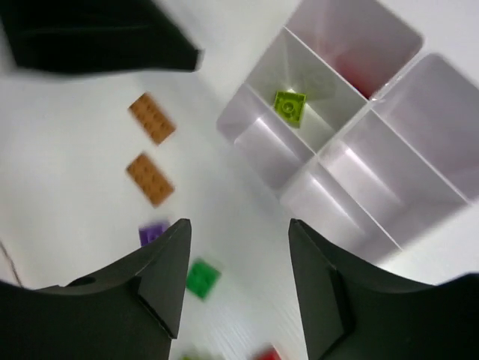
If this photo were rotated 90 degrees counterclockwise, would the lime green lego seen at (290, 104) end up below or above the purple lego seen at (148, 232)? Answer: above
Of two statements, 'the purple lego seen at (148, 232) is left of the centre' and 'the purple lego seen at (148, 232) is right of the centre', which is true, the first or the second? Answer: the first
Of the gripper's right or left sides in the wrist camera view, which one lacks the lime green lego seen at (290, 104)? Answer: left
